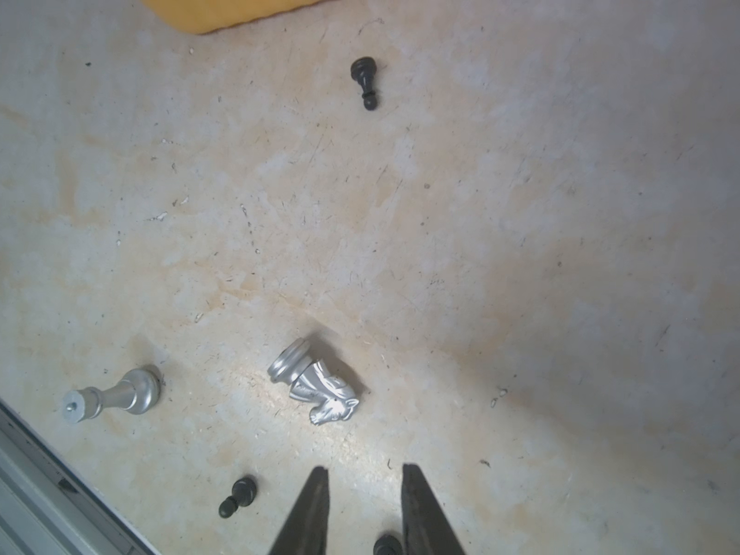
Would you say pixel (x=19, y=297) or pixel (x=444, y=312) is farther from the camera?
Pixel (x=19, y=297) is further away.
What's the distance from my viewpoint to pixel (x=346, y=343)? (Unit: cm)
Close to 18.5 cm.
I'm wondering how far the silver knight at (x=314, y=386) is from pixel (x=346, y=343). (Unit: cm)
My estimate is 3.0 cm.
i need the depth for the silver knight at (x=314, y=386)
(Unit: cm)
Roughly 16.9 cm.
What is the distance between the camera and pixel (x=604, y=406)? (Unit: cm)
About 15.2 cm.
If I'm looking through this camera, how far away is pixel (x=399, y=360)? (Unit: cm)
I'd say 17.7 cm.
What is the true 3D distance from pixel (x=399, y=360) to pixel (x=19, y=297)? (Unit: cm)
Estimated: 31.6 cm.
